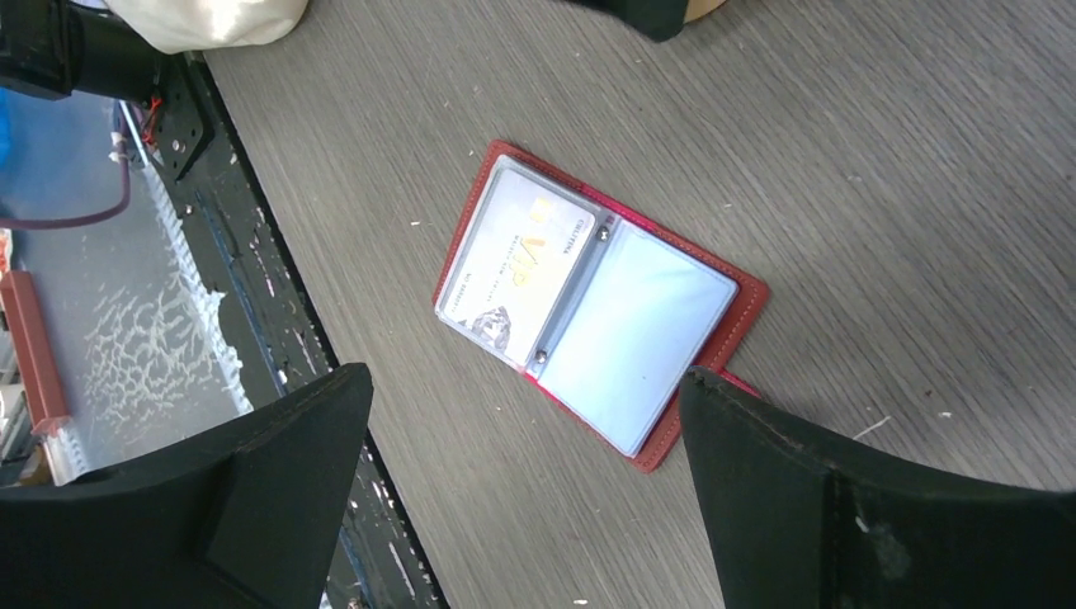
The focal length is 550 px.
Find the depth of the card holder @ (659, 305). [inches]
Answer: Somewhere near 9.7 inches.
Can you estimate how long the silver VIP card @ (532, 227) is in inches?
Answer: around 3.6 inches
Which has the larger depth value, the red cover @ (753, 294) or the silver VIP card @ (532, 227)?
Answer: The silver VIP card is the more distant one.
